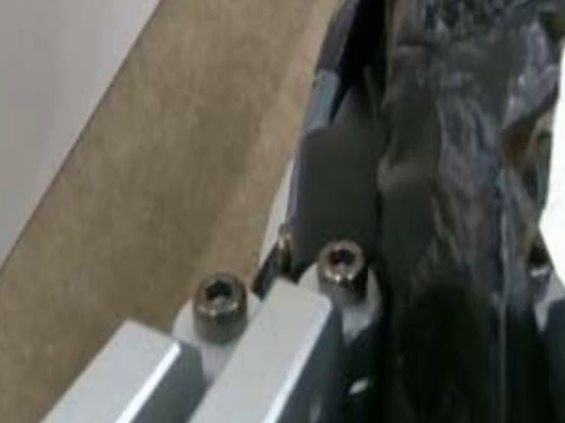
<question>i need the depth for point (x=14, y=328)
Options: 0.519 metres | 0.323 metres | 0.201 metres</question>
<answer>0.519 metres</answer>
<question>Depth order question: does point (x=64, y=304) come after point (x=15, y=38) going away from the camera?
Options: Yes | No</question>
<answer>Yes</answer>
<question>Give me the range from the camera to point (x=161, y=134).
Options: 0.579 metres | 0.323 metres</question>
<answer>0.579 metres</answer>
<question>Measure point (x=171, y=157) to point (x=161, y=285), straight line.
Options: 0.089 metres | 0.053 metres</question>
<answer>0.089 metres</answer>
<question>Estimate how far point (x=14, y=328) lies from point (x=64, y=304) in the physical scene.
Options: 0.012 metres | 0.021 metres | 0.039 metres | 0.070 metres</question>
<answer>0.039 metres</answer>
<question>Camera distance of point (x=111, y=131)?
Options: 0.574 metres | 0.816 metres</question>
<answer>0.574 metres</answer>
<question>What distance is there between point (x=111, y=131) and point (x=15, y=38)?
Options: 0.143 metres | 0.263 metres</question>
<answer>0.143 metres</answer>
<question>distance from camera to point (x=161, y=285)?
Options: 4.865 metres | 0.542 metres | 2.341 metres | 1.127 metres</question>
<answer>0.542 metres</answer>
